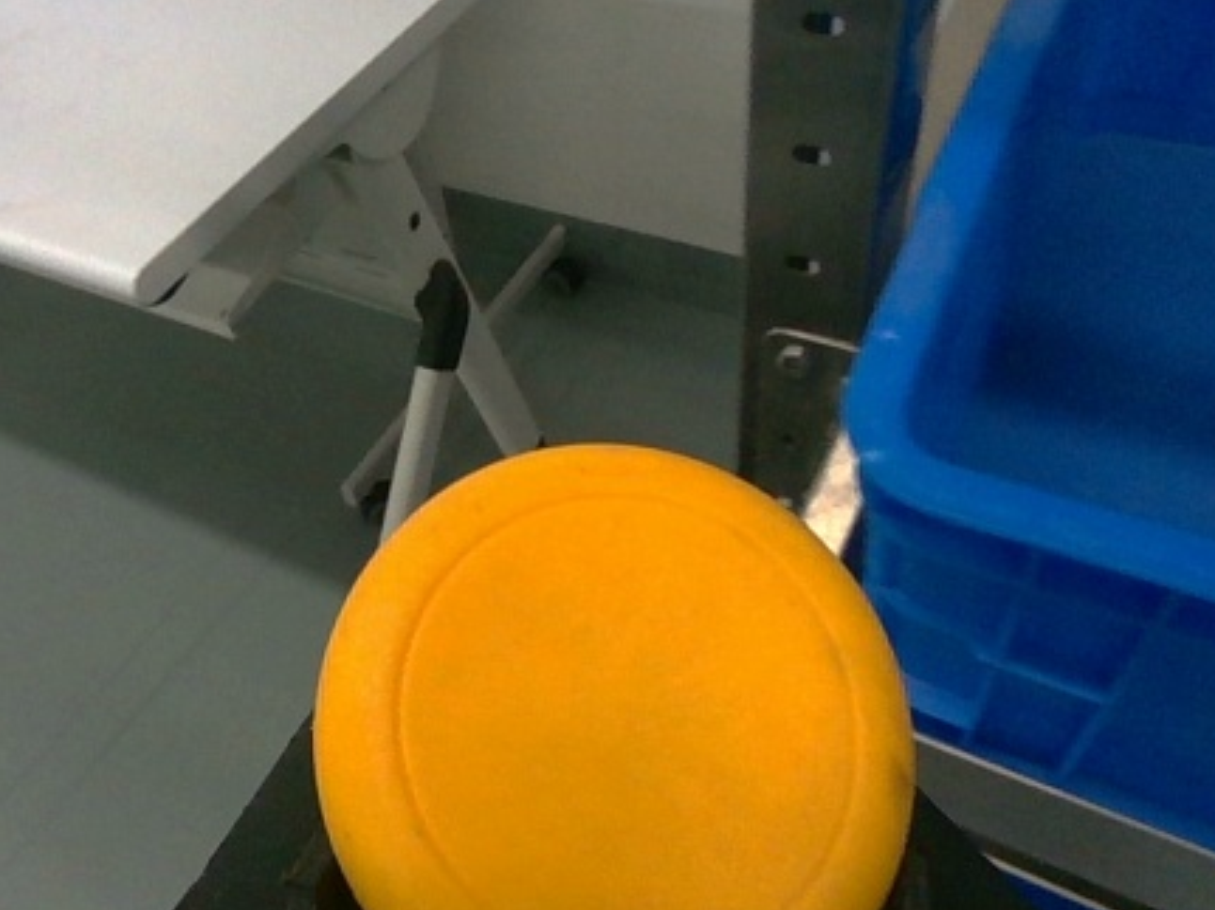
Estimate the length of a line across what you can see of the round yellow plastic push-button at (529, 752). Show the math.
Real size ≈ 3.8 cm
Endpoints: (317, 752), (911, 752)
Size in the image = 911 - 317 = 594 px
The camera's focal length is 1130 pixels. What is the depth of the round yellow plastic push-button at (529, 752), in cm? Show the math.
Distance from the camera = focal length × real size / size in the image = 1130 × 3.8 / 594 = 7.2 cm
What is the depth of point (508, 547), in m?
0.074
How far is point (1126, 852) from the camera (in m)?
0.338
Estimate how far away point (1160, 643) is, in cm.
25.3
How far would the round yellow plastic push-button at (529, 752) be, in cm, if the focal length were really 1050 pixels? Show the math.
Distance from the camera = focal length × real size / size in the image = 1050 × 3.8 / 594 = 6.7 cm
